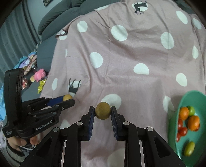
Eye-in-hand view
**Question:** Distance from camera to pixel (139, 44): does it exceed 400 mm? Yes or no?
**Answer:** No.

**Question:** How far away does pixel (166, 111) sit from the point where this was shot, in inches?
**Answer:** About 5.7 in.

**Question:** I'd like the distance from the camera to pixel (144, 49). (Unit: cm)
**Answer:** About 25.1 cm.

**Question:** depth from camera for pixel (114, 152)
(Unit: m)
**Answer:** About 0.143 m.

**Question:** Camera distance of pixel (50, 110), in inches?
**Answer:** About 4.5 in.

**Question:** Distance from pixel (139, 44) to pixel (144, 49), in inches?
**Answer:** About 1.1 in.

